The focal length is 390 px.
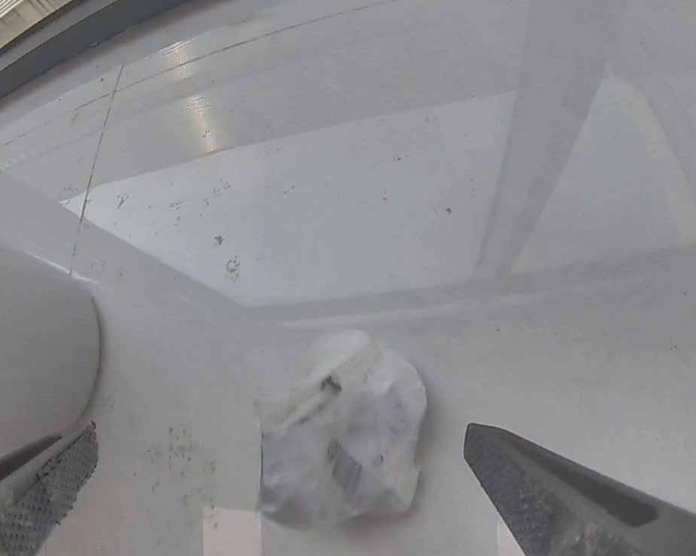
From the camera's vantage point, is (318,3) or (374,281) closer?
(374,281)

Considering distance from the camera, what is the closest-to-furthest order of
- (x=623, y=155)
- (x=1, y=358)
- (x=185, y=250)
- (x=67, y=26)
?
1. (x=1, y=358)
2. (x=623, y=155)
3. (x=185, y=250)
4. (x=67, y=26)

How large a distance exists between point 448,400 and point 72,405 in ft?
0.928

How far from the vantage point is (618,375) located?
226 mm

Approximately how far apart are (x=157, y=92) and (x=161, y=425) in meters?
0.366

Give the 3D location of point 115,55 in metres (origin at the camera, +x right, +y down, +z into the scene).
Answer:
(-0.329, -0.322, 0.448)

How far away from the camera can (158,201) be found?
0.343m

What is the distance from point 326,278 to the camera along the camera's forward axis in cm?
28.5

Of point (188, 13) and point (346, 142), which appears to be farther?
point (188, 13)

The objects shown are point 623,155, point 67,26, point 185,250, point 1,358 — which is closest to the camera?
point 1,358

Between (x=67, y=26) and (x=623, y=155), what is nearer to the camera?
(x=623, y=155)

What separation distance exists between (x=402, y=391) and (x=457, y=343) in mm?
57

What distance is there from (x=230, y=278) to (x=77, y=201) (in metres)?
0.240

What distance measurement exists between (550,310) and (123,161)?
42.4 centimetres

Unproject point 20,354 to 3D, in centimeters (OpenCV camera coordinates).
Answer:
(-22.3, 5.9, 21.2)

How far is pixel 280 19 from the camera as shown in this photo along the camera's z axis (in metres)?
0.385

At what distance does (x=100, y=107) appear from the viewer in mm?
415

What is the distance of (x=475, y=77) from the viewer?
0.307m

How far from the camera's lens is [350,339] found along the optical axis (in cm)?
24.6

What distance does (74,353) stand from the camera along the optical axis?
0.266m

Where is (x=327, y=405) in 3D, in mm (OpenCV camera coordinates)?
(-10, 66, 201)

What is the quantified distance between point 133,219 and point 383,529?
33.7cm

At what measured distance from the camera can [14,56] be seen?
18.12 inches
